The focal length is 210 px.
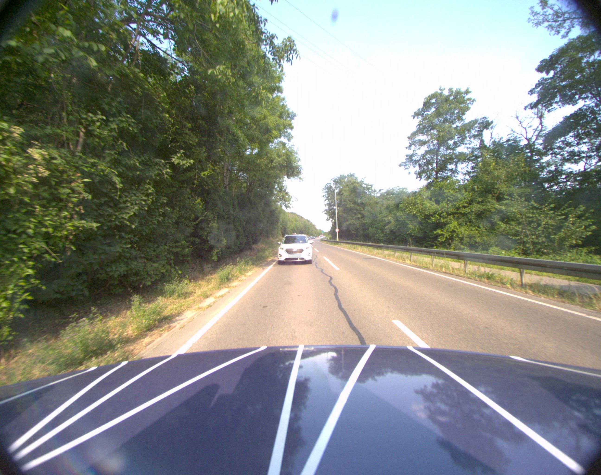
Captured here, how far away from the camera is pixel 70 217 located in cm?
345

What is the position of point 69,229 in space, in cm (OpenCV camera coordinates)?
(-424, -19, 386)

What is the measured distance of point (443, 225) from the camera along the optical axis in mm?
15031

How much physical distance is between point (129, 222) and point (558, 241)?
16080mm

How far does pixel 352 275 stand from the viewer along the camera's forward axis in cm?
891

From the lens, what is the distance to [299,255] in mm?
11085

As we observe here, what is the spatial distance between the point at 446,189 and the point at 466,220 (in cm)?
339

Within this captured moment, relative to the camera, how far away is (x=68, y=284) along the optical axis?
3799 millimetres

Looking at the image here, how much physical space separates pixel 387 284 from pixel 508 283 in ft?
11.4

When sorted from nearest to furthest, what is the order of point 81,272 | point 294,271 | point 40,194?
point 40,194
point 81,272
point 294,271

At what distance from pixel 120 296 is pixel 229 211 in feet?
18.1

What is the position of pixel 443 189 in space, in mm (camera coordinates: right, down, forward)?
(11671, -4092, 17323)

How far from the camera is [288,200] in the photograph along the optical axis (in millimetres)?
36857

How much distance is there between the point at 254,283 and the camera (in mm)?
7857

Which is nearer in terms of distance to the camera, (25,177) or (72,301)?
(25,177)

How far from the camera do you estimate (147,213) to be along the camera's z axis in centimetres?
495

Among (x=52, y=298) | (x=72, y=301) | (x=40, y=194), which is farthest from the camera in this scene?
(x=72, y=301)

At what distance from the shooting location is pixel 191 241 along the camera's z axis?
8288 millimetres

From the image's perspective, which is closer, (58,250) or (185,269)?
(58,250)

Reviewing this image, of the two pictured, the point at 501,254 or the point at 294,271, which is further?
the point at 501,254

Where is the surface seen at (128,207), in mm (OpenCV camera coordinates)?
(-3504, -665, 4268)

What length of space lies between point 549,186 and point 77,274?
29.9 meters

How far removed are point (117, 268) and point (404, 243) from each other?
23.0m
